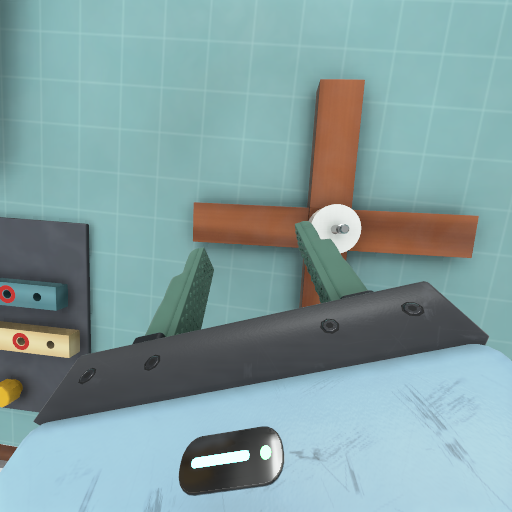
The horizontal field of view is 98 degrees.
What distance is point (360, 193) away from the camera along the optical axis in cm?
25.1

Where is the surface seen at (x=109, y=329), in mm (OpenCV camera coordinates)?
(-195, 98, 294)

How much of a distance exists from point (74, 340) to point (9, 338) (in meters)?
0.081

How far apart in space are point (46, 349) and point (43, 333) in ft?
0.070

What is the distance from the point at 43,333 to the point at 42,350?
23 mm

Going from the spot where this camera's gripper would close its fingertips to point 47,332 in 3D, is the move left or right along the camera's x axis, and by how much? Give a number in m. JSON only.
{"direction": "left", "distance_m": 0.260}

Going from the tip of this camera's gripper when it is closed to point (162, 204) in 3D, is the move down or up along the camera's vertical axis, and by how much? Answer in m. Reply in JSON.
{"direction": "up", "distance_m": 0.057}

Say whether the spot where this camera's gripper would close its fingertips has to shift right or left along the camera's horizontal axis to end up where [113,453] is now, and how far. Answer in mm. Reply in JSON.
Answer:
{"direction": "left", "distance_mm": 26}

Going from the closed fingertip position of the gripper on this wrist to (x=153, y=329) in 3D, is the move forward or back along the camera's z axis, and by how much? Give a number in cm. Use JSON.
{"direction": "back", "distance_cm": 6.0}

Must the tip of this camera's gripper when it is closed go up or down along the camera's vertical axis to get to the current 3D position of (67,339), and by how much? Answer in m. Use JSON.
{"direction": "down", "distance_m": 0.110}

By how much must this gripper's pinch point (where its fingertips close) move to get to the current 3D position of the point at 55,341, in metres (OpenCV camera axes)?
(-0.249, 0.113, 0.124)

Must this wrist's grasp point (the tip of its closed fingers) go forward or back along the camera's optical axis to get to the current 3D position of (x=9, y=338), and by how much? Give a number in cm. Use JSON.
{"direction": "forward", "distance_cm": 12.8}

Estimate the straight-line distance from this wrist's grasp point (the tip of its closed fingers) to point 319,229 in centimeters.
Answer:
9.2

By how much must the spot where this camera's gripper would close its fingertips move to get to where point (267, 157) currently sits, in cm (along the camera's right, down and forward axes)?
(1.6, -10.8, 10.1)

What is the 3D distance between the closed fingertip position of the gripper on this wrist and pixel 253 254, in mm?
115

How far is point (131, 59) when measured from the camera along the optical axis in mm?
252

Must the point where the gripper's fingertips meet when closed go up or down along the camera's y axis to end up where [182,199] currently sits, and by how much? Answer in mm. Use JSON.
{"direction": "up", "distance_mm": 63}

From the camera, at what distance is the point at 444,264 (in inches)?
9.97

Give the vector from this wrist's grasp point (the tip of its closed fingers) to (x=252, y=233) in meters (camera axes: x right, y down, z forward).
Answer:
(-0.001, -0.019, 0.093)

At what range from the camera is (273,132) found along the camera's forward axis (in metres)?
0.250
